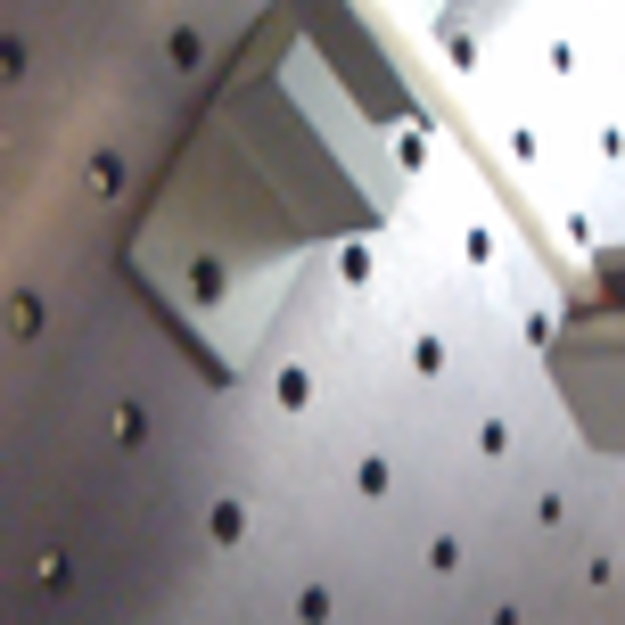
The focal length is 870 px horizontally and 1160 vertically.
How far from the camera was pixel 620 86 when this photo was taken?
227 millimetres

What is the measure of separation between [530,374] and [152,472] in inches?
3.81

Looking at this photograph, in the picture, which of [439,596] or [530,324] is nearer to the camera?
[439,596]

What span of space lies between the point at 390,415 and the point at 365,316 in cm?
1.7

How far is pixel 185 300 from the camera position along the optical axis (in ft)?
0.520

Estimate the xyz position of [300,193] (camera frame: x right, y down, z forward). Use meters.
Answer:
(-0.002, -0.017, 0.162)

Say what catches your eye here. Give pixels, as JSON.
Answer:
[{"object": "cable", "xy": [382, 37]}]

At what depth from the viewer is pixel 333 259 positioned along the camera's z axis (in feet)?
0.585

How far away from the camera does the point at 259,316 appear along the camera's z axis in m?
0.166

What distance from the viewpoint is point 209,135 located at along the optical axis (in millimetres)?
161

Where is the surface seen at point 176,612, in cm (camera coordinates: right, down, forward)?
(-2.6, 4.3, 15.9)

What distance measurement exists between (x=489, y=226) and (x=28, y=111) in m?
0.107

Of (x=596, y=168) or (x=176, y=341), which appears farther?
(x=596, y=168)

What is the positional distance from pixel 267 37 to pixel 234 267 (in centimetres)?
3.3

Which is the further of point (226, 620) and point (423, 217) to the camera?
point (423, 217)

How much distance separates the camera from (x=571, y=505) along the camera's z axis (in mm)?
214

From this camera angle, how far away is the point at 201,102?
0.164 metres

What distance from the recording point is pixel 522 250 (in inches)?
8.10
